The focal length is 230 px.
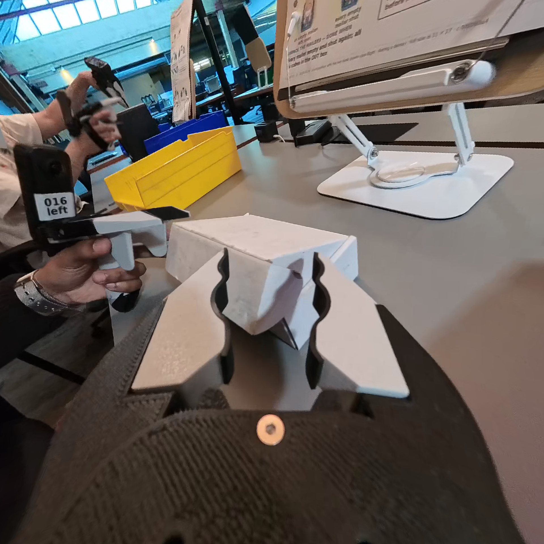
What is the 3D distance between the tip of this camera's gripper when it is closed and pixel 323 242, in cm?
5.6

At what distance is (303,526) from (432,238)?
0.930ft

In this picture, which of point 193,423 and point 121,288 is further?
point 121,288

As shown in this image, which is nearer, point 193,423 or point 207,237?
point 193,423

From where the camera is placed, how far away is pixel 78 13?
14.398ft

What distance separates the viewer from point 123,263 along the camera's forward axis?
0.804 ft

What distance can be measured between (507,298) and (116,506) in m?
0.259

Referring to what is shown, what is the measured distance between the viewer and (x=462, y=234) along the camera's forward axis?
24.2cm

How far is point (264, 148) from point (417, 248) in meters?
0.623

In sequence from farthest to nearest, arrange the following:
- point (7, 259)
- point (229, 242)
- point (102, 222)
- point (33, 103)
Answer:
point (33, 103)
point (7, 259)
point (102, 222)
point (229, 242)

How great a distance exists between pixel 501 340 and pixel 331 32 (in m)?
0.336

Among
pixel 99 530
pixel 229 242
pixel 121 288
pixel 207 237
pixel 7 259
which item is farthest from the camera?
pixel 7 259

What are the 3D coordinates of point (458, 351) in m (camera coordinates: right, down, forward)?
(0.136, 0.058, 0.166)

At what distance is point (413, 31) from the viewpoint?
19.3cm

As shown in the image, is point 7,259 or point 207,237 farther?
point 7,259

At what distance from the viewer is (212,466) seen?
44 millimetres

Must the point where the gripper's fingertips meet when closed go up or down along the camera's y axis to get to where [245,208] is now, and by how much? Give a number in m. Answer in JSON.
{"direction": "up", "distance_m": 0.111}

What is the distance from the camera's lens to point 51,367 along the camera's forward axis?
2.868 feet

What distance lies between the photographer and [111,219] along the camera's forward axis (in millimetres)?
219

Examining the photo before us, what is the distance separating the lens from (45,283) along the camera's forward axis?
0.273 meters

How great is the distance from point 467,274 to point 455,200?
0.122m

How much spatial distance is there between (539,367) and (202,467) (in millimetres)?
212

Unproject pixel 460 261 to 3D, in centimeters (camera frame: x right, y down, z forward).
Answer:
(18.1, -1.0, 21.9)

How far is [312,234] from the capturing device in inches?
8.13

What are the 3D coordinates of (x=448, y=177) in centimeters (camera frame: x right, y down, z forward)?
(24.4, -13.1, 31.5)

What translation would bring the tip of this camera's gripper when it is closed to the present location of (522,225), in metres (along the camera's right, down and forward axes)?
(0.249, -0.031, 0.074)

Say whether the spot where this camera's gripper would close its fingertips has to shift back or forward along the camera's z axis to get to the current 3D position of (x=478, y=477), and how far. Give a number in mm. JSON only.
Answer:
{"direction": "back", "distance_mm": 106}
